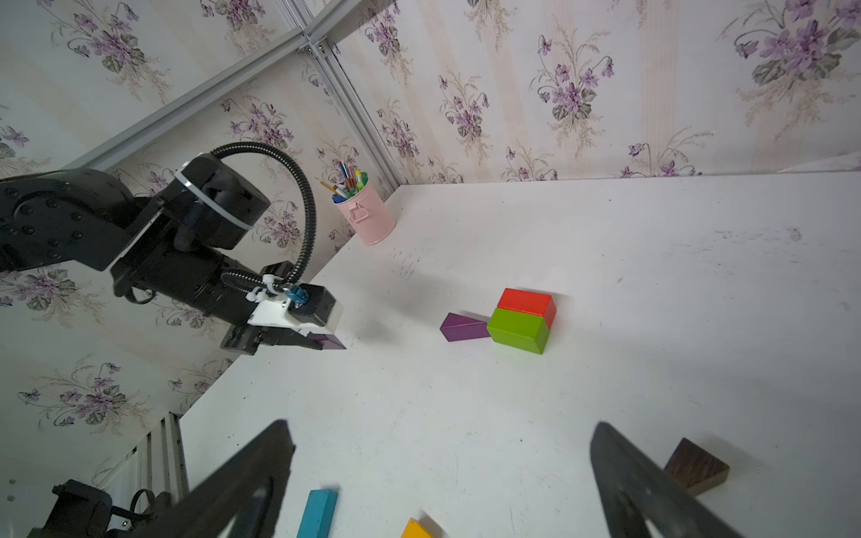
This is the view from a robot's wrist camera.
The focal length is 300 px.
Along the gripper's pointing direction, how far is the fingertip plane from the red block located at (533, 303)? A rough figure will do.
Roughly 23 cm ahead of the tips.
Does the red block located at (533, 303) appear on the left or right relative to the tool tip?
That's right.
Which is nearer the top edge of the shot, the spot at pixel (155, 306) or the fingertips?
The spot at pixel (155, 306) is nearer the top of the shot than the fingertips.
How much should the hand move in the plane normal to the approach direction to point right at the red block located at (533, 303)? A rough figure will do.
Move 11 cm to the right and 10 cm down.
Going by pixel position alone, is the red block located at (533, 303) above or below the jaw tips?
The red block located at (533, 303) appears above the jaw tips in the camera image.
